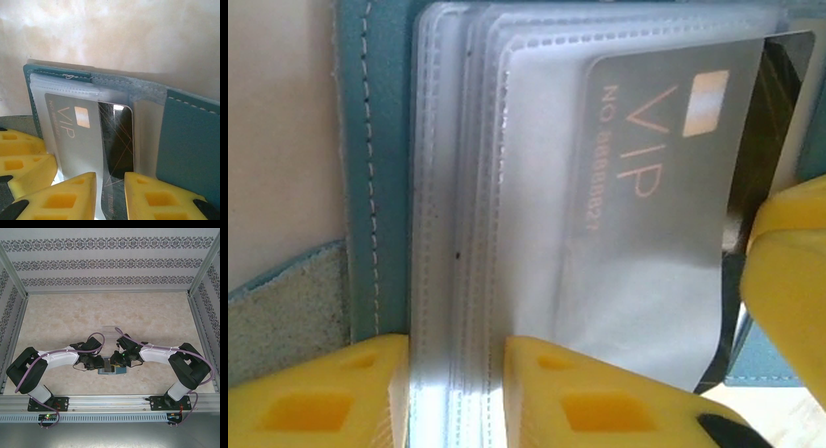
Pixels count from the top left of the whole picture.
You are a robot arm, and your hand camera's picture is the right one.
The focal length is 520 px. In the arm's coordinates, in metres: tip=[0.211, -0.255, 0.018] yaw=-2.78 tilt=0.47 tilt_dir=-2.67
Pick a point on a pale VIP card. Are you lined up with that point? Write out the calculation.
Pale VIP card: at (658, 206)
Spot straight below the gripper: (456, 360)
Gap right in the image ≈ 0.039 m
Gap up in the image ≈ 0.025 m
Image right, in the arm's axes = (cos(yaw), sin(yaw)) = (cos(-2.78), sin(-2.78)) = (-0.935, -0.354)
Image up, in the arm's axes = (-sin(yaw), cos(yaw)) = (0.354, -0.935)
Move = gap right * image right + gap up * image up = 0.039 * (-0.935, -0.354) + 0.025 * (0.354, -0.935) = (-0.028, -0.037) m
Goal = tip + move = (0.211, -0.255) + (-0.028, -0.037) = (0.183, -0.292) m
Length of the move = sqrt((-0.028)^2 + (-0.037)^2) = 0.046 m
Lined up (within 0.02 m)? 0.046 >= 0.02, so no
